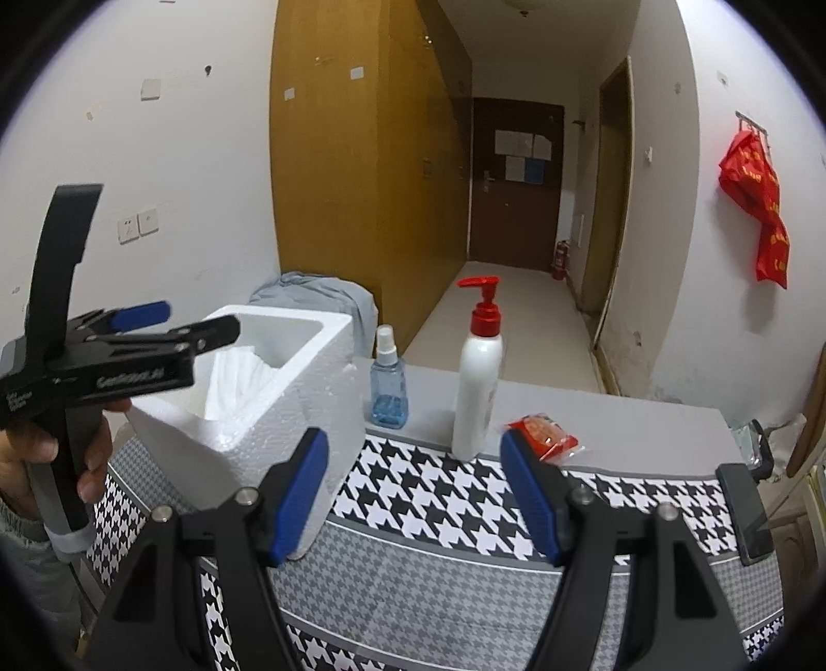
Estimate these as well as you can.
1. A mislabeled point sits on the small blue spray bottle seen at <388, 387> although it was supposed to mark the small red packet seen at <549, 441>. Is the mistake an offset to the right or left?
left
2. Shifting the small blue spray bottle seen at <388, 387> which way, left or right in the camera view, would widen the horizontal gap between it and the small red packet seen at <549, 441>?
left
